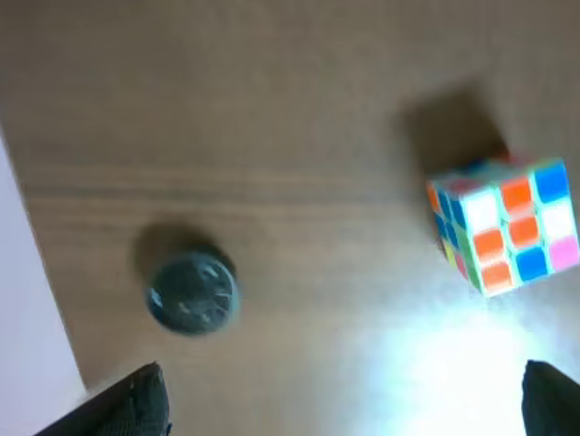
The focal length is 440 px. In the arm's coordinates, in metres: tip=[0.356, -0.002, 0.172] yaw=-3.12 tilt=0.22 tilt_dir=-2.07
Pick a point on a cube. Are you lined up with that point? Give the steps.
Cube: at (502, 207)
Going straight down, the gripper lands at: (301, 213)
Offset right in the image ≈ 0.098 m
Offset up in the image ≈ 0.014 m
Image right, in the arm's axes = (cos(yaw), sin(yaw)) = (cos(-3.12), sin(-3.12)) = (-1.000, -0.022)
Image up, in the arm's axes = (-sin(yaw), cos(yaw)) = (0.022, -1.000)
Move = offset right × image right + offset up × image up = 0.098 × (-1.000, -0.022) + 0.014 × (0.022, -1.000) = (-0.098, -0.016) m
Target = tip + move = (0.356, -0.002) + (-0.098, -0.016) = (0.258, -0.018) m
Length of the move = √((-0.098)² + (-0.016)²) = 0.099 m
Lined up (within 0.02 m)? 0.099 ≥ 0.02, so no
